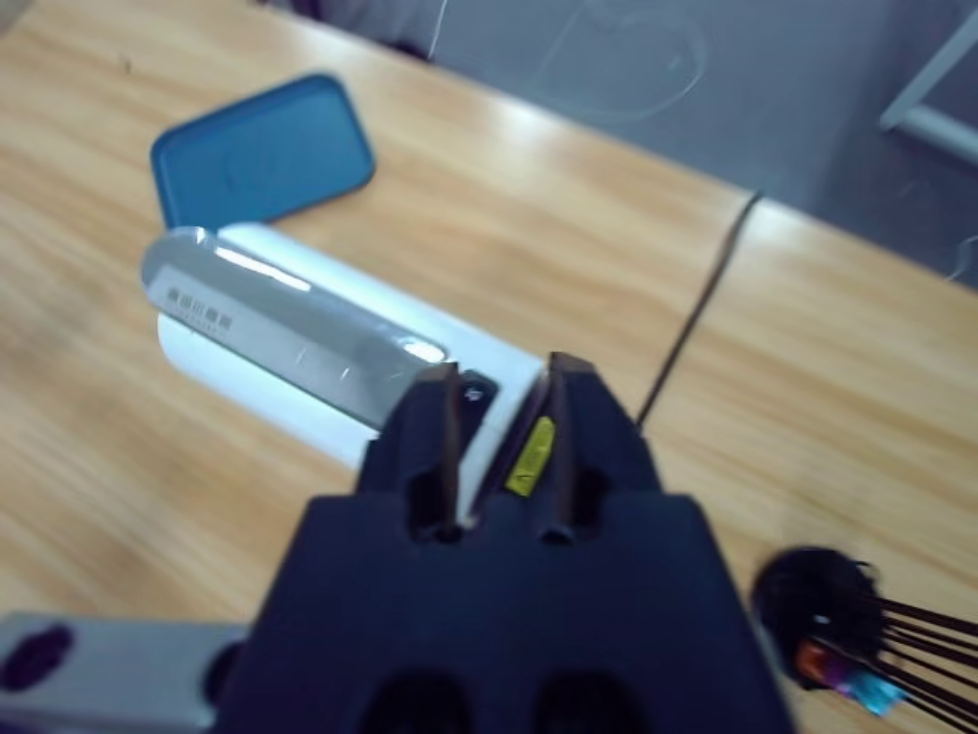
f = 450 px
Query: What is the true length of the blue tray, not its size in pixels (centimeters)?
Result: Approx. 24.2 centimetres
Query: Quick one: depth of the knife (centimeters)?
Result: Approx. 22.2 centimetres
